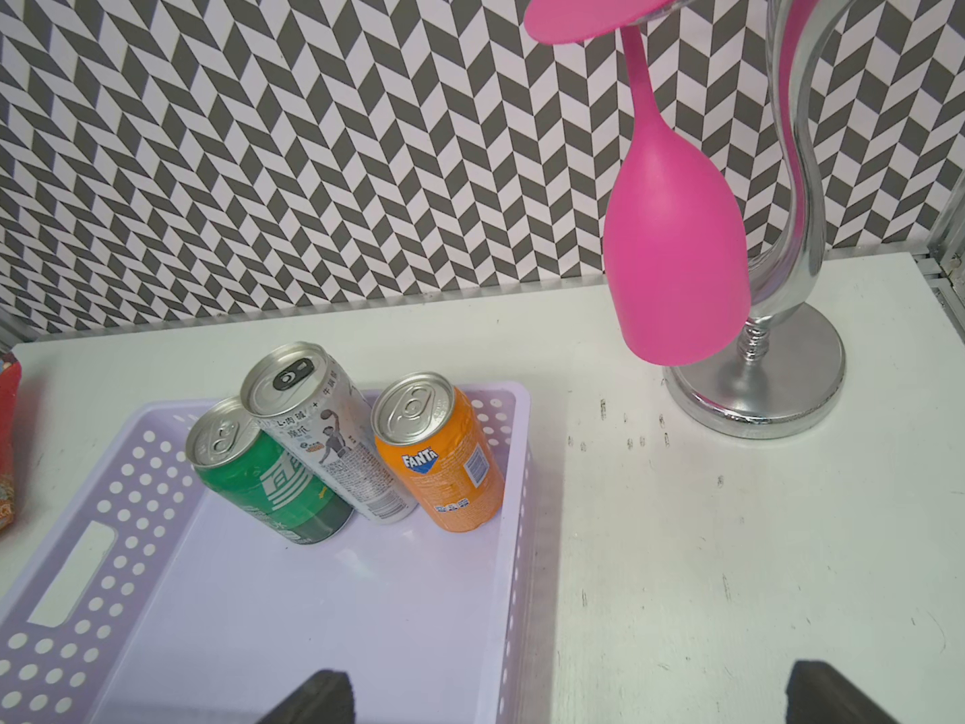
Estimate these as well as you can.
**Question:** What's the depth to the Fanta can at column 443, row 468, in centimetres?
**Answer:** roughly 28.9 centimetres

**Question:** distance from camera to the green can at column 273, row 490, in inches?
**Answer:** roughly 12.3 inches

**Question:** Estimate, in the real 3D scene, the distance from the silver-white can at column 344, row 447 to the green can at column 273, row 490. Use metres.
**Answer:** roughly 0.065 metres

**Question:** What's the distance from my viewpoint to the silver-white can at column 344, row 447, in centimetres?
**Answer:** roughly 29.6 centimetres

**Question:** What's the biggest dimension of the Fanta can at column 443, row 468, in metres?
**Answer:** roughly 0.124 metres

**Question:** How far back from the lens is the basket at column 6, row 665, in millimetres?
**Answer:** roughly 295 millimetres

